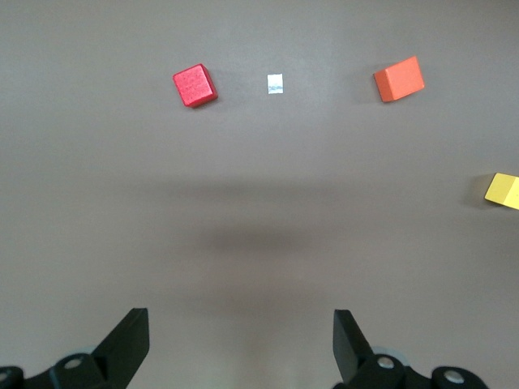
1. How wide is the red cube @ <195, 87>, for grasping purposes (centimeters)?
5.3
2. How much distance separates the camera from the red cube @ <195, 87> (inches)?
18.5
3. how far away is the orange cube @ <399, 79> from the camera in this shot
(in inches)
18.5
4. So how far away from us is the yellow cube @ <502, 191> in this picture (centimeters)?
53.1
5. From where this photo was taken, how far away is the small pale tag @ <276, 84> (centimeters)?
51.3
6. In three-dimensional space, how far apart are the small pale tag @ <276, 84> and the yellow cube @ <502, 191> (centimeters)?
42.5
